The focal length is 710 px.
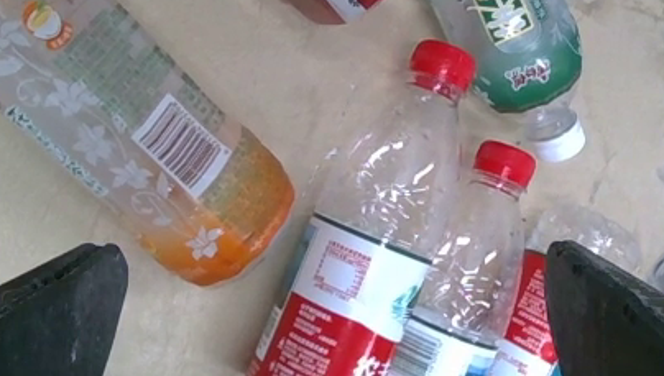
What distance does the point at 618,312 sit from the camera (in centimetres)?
10.6

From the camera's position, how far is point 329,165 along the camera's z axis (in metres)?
0.368

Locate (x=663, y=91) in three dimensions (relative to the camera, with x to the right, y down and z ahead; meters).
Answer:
(0.237, -0.069, 0.489)

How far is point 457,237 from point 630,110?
0.199 meters

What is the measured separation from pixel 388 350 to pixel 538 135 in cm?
15.0

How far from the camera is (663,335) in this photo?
0.092 m

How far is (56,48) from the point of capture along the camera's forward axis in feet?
0.781

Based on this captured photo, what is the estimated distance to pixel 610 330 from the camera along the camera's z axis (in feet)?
0.359

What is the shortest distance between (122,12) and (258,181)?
0.269 ft

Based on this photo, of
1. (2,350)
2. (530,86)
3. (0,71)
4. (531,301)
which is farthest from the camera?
(531,301)

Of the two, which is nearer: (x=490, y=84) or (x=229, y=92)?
(x=229, y=92)

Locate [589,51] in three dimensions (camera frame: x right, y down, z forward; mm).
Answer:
(168, -89, 447)

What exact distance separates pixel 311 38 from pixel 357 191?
8.2 cm

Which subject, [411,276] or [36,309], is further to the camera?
[411,276]

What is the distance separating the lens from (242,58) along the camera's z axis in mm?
335

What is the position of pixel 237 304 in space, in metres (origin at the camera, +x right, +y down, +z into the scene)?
(-0.046, 0.057, 0.359)

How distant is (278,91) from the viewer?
34.7cm

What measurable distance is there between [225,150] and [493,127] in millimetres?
198

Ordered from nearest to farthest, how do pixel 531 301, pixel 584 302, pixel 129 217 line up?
pixel 584 302 → pixel 129 217 → pixel 531 301

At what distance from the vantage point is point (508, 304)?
371 mm

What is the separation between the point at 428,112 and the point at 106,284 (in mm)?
221

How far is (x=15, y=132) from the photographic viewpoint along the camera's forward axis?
0.295 metres
